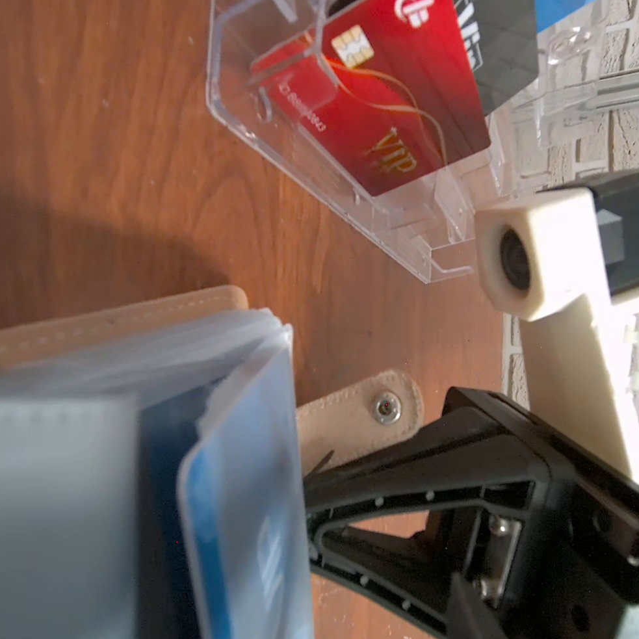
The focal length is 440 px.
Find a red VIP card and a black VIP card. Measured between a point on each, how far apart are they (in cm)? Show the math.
Red VIP card: pixel (387, 103), depth ≈ 14.2 cm
Black VIP card: pixel (499, 8), depth ≈ 13.7 cm
Gap across the image ≈ 4.3 cm
Depth gap = 14.2 - 13.7 = 0.5 cm
Distance = √(gap across the image² + depth gap²) = √(4.3² + 0.5²) = 4.3 cm
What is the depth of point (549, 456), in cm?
13.5
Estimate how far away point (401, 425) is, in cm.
15.5
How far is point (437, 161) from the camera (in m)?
0.172
